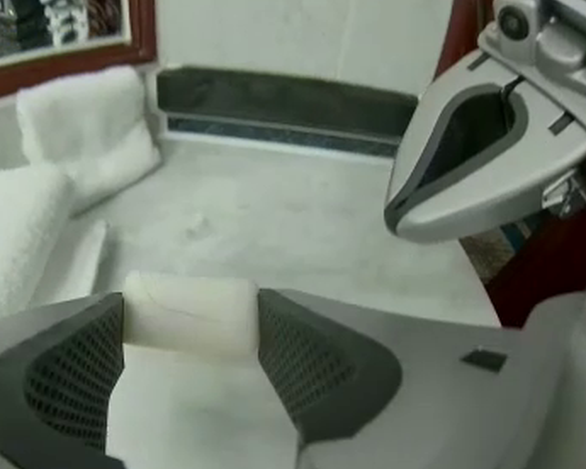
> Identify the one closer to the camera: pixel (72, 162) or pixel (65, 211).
That would be pixel (65, 211).
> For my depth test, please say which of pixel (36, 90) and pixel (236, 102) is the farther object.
Farther: pixel (236, 102)
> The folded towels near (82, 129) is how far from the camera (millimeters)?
Around 160 mm.
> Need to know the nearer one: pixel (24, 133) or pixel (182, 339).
It looks like pixel (182, 339) is nearer.
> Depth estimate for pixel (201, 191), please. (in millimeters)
About 247 mm.
